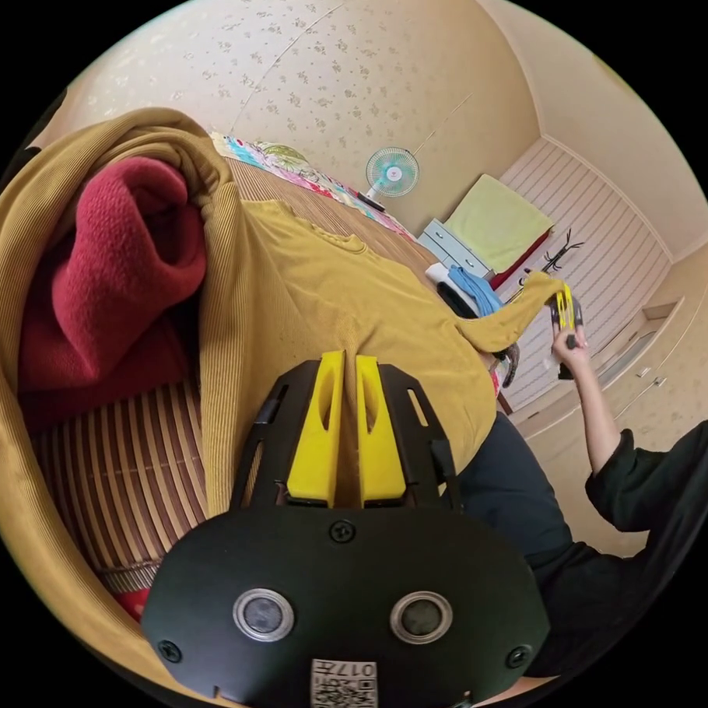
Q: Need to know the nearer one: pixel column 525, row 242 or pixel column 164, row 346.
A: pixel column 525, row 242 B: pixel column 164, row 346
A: B
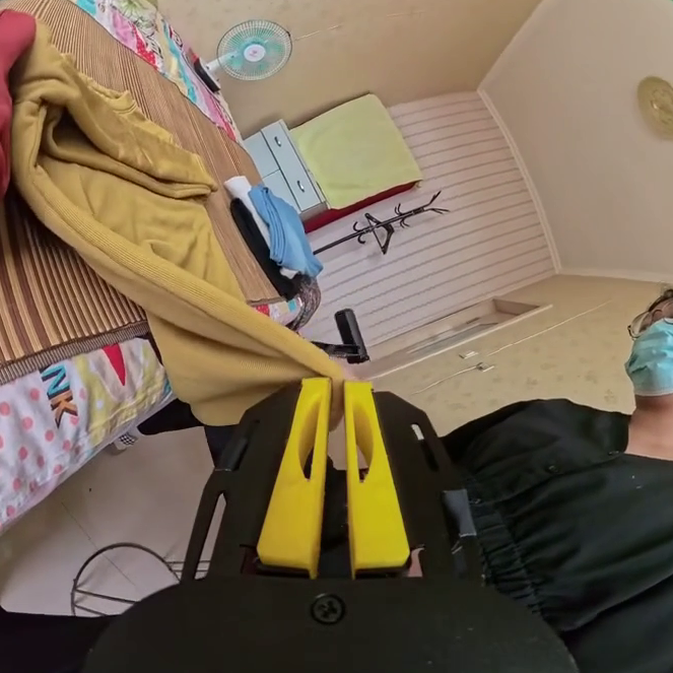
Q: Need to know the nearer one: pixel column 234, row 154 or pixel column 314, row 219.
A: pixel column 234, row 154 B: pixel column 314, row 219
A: A
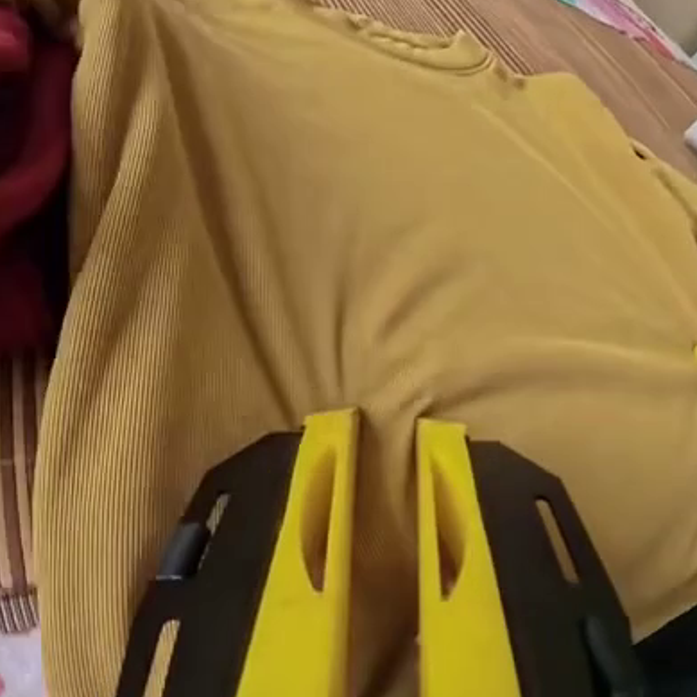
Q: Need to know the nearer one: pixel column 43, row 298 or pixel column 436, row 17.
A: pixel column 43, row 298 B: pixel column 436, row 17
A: A
